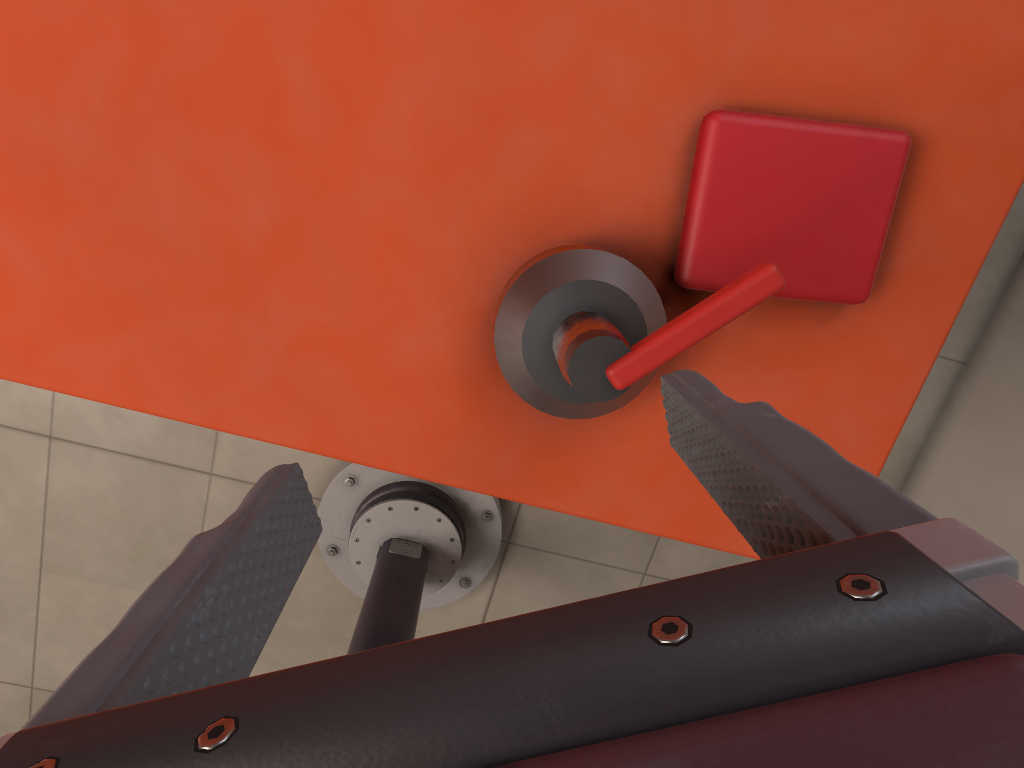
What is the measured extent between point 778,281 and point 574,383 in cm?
10.1

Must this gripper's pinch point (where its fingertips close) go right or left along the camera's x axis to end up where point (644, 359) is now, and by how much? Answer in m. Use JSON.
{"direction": "right", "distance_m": 0.068}

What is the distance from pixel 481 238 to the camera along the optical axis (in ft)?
1.190

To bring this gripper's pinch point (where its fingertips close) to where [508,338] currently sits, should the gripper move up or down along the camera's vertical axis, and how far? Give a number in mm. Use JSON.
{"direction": "up", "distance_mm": 47}

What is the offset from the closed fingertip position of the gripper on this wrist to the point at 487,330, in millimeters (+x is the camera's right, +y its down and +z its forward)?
(-8, -55, 195)

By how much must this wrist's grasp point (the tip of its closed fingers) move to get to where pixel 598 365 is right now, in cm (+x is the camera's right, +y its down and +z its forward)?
(4.8, -3.0, 9.5)

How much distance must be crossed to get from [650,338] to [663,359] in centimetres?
1.1

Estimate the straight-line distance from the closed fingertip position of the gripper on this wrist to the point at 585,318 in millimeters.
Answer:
143

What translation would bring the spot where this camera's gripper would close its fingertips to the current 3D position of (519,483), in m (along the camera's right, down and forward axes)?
(0.013, 0.046, 0.226)

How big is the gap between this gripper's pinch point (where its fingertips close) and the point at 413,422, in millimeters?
218

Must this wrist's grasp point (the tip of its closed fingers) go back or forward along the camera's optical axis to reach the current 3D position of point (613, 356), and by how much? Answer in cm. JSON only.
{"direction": "forward", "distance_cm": 9.4}

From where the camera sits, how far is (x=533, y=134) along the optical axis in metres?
0.347

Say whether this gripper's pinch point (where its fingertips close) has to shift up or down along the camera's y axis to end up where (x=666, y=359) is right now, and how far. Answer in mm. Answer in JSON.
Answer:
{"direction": "up", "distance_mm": 33}

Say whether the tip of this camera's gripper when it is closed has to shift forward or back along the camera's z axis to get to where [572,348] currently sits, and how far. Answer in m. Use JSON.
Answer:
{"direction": "forward", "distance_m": 0.098}

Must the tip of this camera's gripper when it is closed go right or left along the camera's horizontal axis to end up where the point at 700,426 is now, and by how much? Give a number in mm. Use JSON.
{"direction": "right", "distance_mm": 53}

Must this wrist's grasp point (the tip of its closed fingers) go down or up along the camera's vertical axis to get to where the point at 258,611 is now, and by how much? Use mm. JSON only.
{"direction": "down", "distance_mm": 31}

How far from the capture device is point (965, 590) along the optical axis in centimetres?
6.0

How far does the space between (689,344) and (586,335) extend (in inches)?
1.85

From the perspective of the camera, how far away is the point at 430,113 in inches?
13.46

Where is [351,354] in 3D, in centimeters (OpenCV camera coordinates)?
(-10.1, -1.9, 38.0)
